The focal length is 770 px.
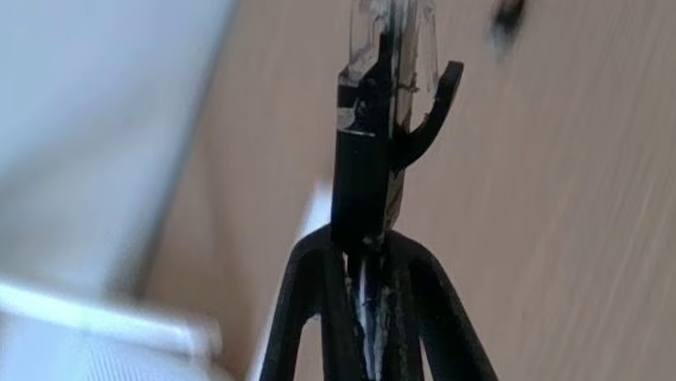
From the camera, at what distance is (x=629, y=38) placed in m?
0.391

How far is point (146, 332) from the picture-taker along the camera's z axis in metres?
0.451

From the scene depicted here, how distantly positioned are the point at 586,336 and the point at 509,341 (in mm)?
37

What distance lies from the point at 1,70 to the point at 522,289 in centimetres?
29.1

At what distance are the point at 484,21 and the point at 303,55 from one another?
0.115 m

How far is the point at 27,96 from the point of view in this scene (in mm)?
419

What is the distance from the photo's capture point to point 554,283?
38.1cm

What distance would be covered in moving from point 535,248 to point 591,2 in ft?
0.412

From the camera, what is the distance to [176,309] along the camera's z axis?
495mm

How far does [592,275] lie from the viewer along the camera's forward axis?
37.3 centimetres

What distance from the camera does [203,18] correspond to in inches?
20.05

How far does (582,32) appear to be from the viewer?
15.86 inches

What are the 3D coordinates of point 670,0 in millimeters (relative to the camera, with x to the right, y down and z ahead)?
(157, -88, 385)

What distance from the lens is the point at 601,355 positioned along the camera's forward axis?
36.3cm

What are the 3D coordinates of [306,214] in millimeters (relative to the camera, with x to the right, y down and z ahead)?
(-19, 15, 458)

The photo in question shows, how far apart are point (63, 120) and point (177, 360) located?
0.502ft

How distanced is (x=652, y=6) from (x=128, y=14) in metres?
0.283

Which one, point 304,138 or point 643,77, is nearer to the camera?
point 643,77

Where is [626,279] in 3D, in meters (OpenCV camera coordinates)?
(0.136, 0.043, 0.366)
